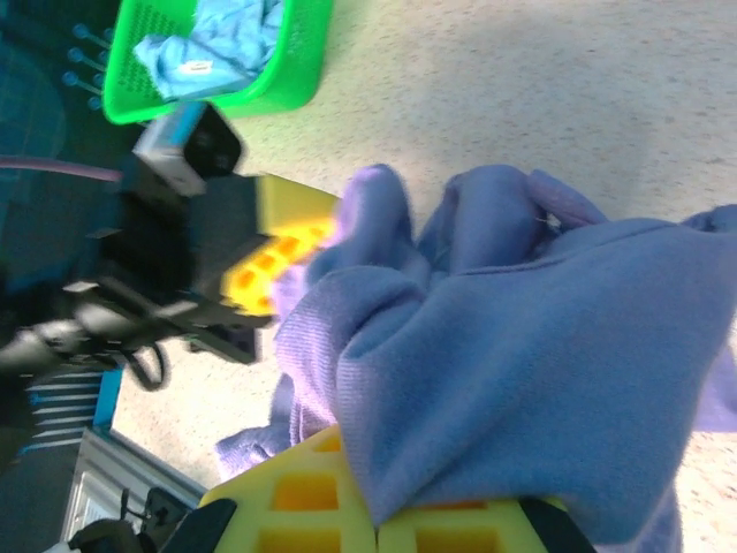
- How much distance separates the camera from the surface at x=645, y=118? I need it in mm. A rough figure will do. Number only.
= 352
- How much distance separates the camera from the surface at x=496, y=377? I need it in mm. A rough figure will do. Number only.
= 72
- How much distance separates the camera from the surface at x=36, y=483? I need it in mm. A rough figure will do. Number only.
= 694
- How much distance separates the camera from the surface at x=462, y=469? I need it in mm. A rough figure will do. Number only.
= 65
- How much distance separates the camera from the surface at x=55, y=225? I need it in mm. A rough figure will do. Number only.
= 674
